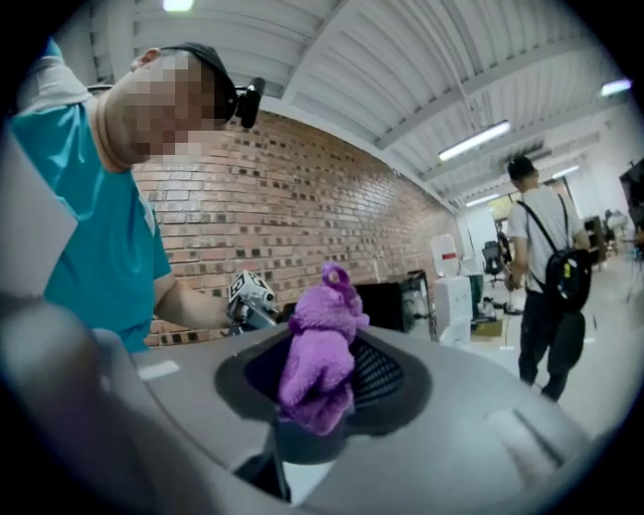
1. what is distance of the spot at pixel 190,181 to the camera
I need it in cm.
Maybe 59.8 centimeters.
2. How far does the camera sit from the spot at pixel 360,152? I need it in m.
It's about 1.547 meters away.
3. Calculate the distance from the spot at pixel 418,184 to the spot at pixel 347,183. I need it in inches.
~84.7 inches
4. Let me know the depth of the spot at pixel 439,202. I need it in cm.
Maybe 338.5 centimeters.
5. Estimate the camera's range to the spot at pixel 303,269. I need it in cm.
Around 87.5 centimeters.
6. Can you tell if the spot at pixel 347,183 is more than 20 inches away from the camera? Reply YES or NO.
YES
